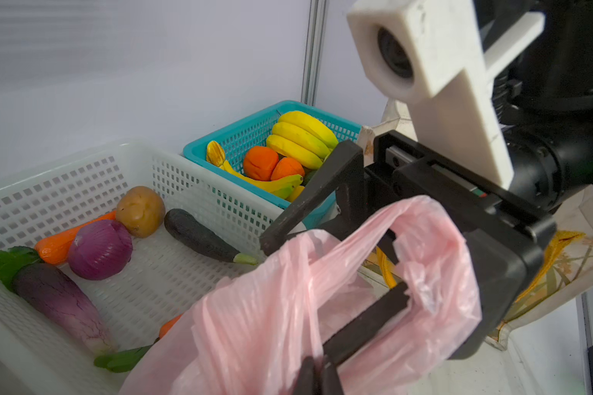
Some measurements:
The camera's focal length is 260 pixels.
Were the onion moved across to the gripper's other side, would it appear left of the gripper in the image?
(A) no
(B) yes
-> (A) no
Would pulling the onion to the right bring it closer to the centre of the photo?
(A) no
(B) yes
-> (B) yes
